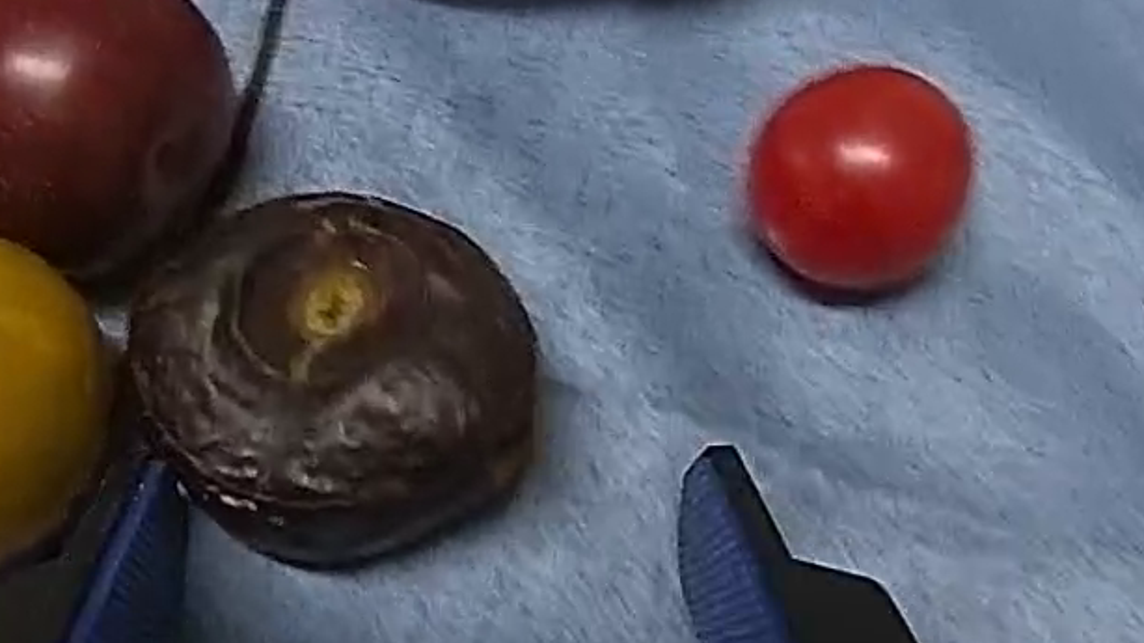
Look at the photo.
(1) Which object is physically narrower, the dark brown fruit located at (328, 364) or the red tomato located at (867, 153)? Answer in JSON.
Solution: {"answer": "red tomato"}
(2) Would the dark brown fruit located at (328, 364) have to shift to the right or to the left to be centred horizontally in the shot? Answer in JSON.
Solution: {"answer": "right"}
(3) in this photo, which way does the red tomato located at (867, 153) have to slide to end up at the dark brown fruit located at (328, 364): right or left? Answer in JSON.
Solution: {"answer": "left"}
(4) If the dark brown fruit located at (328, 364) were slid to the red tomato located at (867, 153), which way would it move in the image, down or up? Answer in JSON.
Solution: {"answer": "up"}
